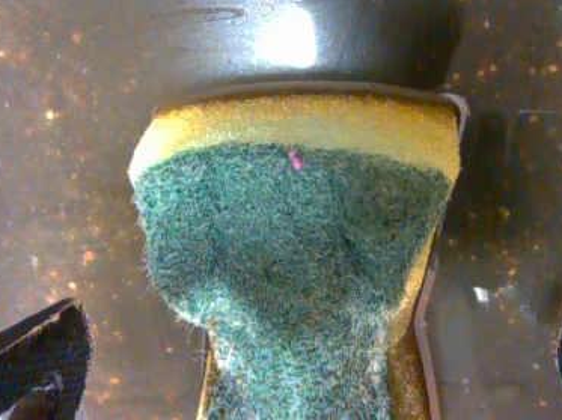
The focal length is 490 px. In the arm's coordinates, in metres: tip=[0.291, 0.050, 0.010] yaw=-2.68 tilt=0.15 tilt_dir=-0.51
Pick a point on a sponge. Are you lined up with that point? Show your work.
Sponge: pixel (291, 184)
Going straight down, the gripper lands at: (321, 326)
Offset right in the picture ≈ -0.004 m
Offset up in the picture ≈ 0.032 m
Picture right, in the arm's axes = (cos(yaw), sin(yaw)) = (cos(-2.68), sin(-2.68)) = (-0.895, -0.445)
Picture up, in the arm's axes = (-sin(yaw), cos(yaw)) = (0.445, -0.895)
Move = offset right × picture right + offset up × picture up = -0.004 × (-0.895, -0.445) + 0.032 × (0.445, -0.895) = (0.018, -0.027) m
Target = tip + move = (0.291, 0.050) + (0.018, -0.027) = (0.309, 0.023) m
Length of the move = √(0.018² + (-0.027)²) = 0.032 m
Lined up (within 0.02 m)? 0.032 ≥ 0.02, so no
